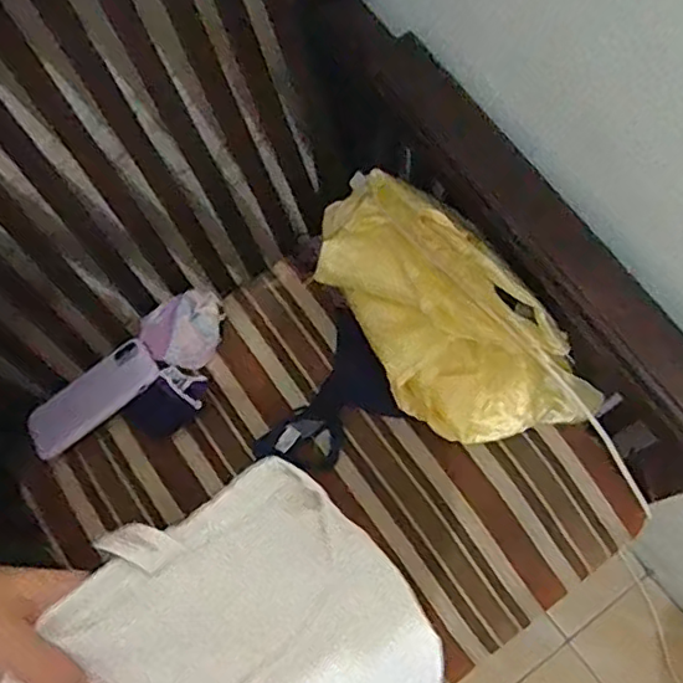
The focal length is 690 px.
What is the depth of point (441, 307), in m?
0.620
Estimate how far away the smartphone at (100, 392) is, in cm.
75.8
